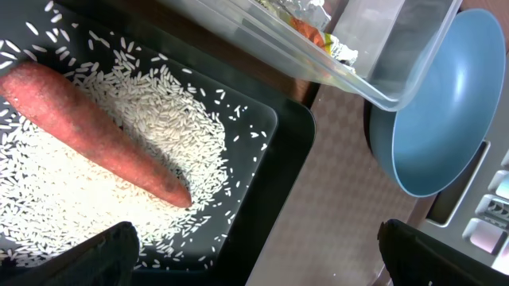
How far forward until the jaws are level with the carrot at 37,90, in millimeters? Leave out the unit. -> 52
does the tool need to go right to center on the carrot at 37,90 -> nope
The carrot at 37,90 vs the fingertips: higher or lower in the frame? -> higher
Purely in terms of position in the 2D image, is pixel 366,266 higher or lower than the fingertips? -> lower
